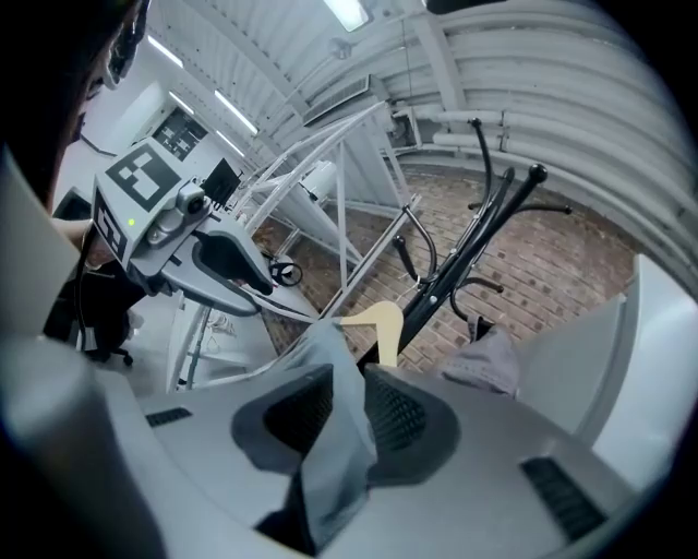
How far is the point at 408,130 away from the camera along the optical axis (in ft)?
3.72

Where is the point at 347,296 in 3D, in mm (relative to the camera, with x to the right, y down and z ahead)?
(-19, 102, 1007)

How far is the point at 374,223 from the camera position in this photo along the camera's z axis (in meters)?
1.17

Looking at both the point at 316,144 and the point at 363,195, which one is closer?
the point at 316,144

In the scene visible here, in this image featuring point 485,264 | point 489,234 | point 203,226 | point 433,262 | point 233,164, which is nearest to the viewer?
point 203,226

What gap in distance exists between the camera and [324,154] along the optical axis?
1.651 ft

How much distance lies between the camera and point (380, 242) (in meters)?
0.91

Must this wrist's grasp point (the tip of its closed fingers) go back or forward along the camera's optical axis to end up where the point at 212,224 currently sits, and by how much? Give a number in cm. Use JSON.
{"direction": "forward", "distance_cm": 3.9}

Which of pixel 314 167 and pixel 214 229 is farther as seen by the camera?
pixel 314 167

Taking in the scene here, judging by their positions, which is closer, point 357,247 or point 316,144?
point 316,144

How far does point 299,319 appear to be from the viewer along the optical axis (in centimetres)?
78.7

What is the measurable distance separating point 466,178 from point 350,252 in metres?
1.00

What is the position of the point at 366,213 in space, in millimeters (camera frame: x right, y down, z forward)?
(132, -531, 1260)

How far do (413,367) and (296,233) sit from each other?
147.9cm

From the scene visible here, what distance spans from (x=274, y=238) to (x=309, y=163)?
56.82 inches

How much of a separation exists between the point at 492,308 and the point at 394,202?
0.79m

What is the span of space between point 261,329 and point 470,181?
6.027ft

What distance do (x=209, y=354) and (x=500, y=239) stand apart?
1530 mm

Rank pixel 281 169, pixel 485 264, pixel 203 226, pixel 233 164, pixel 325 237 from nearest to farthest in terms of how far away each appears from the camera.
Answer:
1. pixel 203 226
2. pixel 485 264
3. pixel 325 237
4. pixel 281 169
5. pixel 233 164

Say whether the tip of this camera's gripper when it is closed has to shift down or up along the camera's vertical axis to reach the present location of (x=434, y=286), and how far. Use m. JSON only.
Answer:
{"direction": "up", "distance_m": 0.041}

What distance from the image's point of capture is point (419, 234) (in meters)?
0.94

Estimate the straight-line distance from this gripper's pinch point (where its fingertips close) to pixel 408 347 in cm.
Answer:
70.9

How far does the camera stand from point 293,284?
1.03 meters

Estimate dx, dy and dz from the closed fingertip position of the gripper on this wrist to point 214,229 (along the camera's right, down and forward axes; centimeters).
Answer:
(-14.0, -10.7, 3.8)

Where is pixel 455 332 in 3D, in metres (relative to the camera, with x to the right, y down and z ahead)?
(0.456, 0.229, 0.629)

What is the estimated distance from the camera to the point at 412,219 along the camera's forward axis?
37.9 centimetres

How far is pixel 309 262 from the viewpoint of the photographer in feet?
4.43
